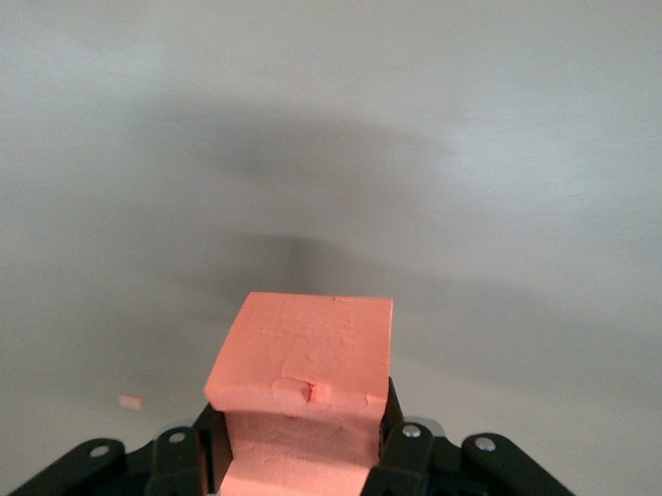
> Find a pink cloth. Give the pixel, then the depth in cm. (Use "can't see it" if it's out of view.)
can't see it
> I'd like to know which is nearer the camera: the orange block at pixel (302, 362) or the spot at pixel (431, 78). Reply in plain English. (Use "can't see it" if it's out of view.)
The orange block at pixel (302, 362) is in front.
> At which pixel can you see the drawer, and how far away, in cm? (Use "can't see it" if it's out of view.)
can't see it
